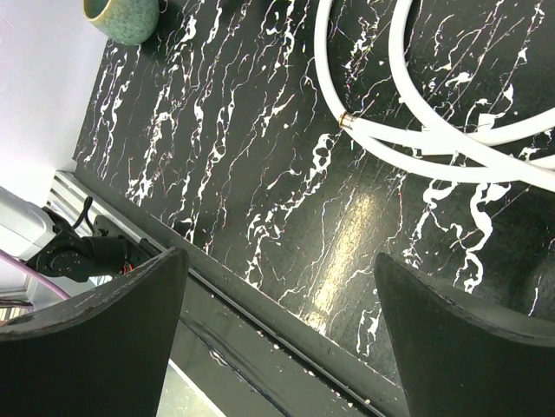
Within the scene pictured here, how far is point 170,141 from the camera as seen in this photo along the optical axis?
52.8 centimetres

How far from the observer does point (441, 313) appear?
8.1 centimetres

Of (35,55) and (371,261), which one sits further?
(35,55)

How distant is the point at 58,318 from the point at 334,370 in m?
0.335

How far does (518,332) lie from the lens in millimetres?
61

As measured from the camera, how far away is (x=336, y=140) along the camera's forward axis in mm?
374

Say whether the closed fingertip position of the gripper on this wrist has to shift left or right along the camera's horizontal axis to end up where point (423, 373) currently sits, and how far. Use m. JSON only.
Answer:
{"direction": "right", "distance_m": 0.041}

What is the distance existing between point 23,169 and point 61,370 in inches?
30.74

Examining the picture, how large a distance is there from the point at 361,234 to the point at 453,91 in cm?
16.1

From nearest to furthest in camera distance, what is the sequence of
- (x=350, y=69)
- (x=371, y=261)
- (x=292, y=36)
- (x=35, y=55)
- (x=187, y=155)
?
(x=371, y=261)
(x=350, y=69)
(x=292, y=36)
(x=187, y=155)
(x=35, y=55)

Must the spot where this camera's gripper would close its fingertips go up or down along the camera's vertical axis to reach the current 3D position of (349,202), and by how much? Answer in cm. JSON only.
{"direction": "up", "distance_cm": 2.9}

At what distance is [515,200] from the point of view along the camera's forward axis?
281mm

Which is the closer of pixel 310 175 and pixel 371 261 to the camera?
pixel 371 261

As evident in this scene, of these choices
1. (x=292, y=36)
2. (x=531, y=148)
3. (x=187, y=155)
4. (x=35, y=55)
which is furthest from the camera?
(x=35, y=55)

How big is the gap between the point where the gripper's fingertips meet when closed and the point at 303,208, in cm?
24.5

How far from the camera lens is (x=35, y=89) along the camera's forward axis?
63.1cm

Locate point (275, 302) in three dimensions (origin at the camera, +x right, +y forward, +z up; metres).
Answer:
(-0.007, 0.405, -0.108)

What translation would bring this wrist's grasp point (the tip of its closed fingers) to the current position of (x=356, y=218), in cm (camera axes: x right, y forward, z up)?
(8.1, 20.6, 1.3)

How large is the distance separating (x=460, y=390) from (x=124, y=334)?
0.086 meters

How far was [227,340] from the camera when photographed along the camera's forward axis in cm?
43.3

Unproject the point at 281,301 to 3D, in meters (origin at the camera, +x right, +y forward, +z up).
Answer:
(0.001, 0.397, -0.103)

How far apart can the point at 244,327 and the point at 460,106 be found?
1.108ft

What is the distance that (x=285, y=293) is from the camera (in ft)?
1.295

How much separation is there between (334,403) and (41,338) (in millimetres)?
350

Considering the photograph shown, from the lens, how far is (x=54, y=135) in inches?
27.08

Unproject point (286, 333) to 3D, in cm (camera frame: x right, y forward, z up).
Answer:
(0.7, 39.5, -14.0)
